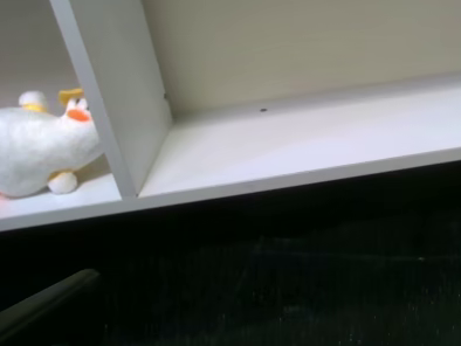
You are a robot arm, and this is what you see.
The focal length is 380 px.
<question>Tell me whether the jaws would still fall short of the white duck plush once pushed 18 in along their axis. Return a boolean.</question>
<answer>false</answer>
<question>Horizontal alignment with the white duck plush requires moving which way, left or right?</question>
<answer>left</answer>
